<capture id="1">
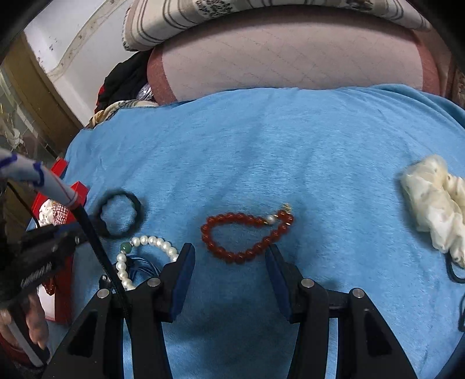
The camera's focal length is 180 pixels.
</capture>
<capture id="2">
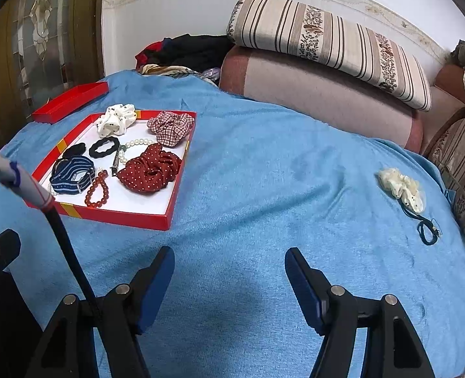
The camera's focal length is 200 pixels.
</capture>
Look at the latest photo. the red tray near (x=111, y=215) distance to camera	0.20 metres
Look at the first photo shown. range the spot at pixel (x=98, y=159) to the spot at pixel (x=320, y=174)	0.43 metres
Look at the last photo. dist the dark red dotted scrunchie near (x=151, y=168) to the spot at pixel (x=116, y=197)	0.06 metres
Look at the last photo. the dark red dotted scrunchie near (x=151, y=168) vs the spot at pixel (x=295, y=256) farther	The dark red dotted scrunchie near (x=151, y=168)
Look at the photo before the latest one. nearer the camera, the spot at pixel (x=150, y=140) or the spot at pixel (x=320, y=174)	The spot at pixel (x=320, y=174)
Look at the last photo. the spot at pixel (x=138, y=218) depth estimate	0.20 metres
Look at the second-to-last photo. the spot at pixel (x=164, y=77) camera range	0.35 metres
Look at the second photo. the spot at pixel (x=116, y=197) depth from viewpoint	0.23 metres
